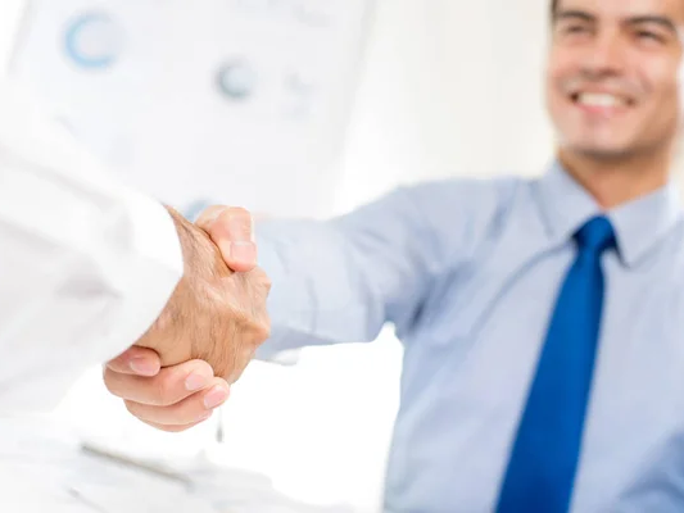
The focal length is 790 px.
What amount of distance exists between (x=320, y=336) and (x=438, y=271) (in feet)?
0.85

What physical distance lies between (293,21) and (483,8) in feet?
1.41

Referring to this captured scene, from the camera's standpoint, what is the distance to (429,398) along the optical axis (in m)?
1.02

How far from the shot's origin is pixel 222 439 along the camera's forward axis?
4.23ft

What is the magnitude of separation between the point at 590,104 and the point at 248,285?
709 mm

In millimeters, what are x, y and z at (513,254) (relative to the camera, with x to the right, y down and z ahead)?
(236, -3, 1078)

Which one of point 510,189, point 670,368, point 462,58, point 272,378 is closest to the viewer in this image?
point 670,368

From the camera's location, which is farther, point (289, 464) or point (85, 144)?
point (85, 144)

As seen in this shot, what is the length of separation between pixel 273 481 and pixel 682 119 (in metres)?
0.82

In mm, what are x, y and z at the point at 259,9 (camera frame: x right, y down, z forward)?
(-169, -509, 1622)

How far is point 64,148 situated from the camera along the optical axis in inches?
16.6

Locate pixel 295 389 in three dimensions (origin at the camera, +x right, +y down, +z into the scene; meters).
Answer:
(-0.08, 0.23, 1.37)

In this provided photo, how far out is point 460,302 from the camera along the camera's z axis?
107 cm

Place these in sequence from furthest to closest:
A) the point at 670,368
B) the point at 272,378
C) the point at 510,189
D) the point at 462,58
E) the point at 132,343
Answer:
the point at 462,58 > the point at 272,378 > the point at 510,189 > the point at 670,368 > the point at 132,343

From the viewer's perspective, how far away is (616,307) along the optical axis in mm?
1017

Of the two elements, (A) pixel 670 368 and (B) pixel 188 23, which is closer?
(A) pixel 670 368

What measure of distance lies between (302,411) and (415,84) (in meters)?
0.75

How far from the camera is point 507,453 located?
3.11 ft

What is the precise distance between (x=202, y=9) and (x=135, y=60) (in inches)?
6.8

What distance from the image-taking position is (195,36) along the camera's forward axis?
1.59 metres

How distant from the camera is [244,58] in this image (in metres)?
1.60

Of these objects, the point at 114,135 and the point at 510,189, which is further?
the point at 114,135

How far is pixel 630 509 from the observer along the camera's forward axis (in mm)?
908
